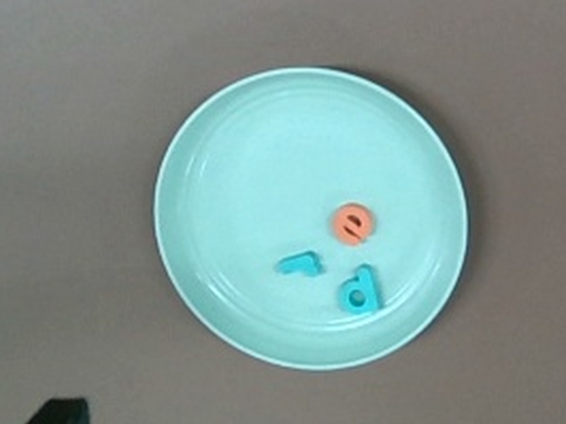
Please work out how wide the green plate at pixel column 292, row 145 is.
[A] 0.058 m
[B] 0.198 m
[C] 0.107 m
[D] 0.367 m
[B] 0.198 m
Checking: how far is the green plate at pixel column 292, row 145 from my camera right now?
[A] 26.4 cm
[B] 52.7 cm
[B] 52.7 cm
